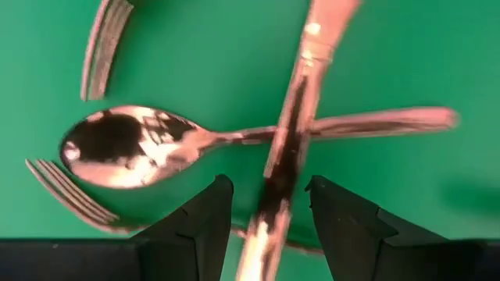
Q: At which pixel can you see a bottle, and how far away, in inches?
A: I can't tell, because I don't see any bottle.
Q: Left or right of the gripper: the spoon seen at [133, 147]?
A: Left
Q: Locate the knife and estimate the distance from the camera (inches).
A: [289, 148], 4.2 inches
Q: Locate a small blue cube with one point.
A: This image doesn't seem to have a small blue cube in it.
